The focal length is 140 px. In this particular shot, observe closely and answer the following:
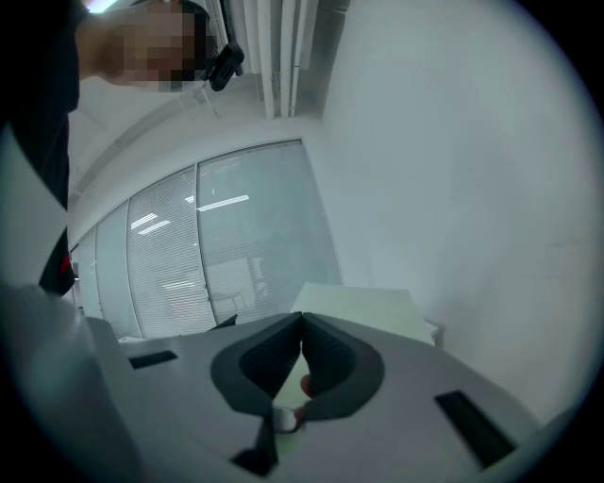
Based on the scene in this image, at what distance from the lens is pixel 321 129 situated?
126.6cm

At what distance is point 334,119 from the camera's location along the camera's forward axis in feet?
3.421

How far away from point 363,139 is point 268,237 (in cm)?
97.9

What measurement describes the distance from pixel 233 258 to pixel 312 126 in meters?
1.517

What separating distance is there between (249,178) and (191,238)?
2.358 feet

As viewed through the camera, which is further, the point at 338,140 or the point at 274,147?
the point at 274,147

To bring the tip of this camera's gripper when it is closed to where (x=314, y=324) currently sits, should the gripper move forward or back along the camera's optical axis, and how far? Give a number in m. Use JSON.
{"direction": "back", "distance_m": 0.019}

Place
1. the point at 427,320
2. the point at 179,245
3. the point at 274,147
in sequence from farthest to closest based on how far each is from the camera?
the point at 274,147 > the point at 179,245 > the point at 427,320

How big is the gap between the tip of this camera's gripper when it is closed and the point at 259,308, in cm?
105.5

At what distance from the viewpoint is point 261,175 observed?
115.3 cm

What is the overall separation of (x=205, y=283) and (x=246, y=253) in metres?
0.428

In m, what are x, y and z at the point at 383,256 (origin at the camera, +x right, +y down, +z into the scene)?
(0.535, 0.092, 0.893)

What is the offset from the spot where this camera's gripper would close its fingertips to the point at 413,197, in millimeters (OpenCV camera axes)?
(525, -267, 457)

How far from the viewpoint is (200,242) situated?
40.36 inches

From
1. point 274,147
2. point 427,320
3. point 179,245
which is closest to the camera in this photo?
point 427,320

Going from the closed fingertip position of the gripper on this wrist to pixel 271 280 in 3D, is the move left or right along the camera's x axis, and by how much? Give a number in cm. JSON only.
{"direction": "left", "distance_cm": 24.6}

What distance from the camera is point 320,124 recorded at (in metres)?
1.276

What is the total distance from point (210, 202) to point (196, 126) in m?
1.139

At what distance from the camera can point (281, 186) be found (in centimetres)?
115.3

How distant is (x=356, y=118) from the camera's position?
774mm

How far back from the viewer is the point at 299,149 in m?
1.229

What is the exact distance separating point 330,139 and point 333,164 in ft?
1.018

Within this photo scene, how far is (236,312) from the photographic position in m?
0.977

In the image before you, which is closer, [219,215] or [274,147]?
[219,215]

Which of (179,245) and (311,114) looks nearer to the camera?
(179,245)

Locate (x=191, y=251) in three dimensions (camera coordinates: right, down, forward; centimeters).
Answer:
(-94.8, 7.3, 100.1)

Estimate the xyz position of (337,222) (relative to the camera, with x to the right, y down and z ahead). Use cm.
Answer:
(26.2, -16.5, 112.5)
